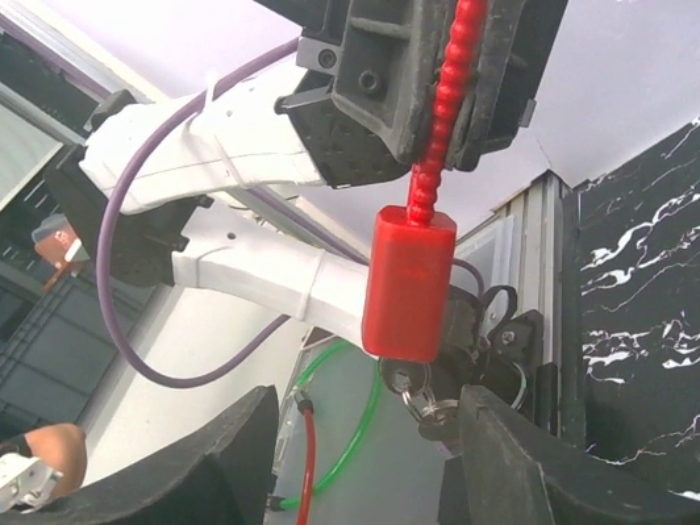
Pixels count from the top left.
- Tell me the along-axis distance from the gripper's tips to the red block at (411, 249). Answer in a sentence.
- In the pointing direction, the distance still to close between the jaws and the red block at (411, 249) is 0.9 cm.
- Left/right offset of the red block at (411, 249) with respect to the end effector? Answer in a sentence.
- The TCP must translate sideways to align with the red block at (411, 249), by 0.9 cm to the right.
